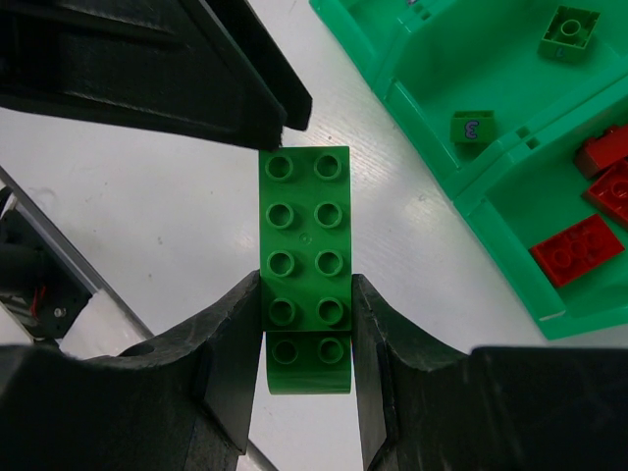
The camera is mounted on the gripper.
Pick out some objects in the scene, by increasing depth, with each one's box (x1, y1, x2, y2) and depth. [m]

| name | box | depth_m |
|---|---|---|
| red toy brick | [574, 125, 628, 179] | 0.263 |
| red toy brick | [530, 214, 624, 288] | 0.266 |
| green plastic bin | [312, 0, 628, 340] | 0.313 |

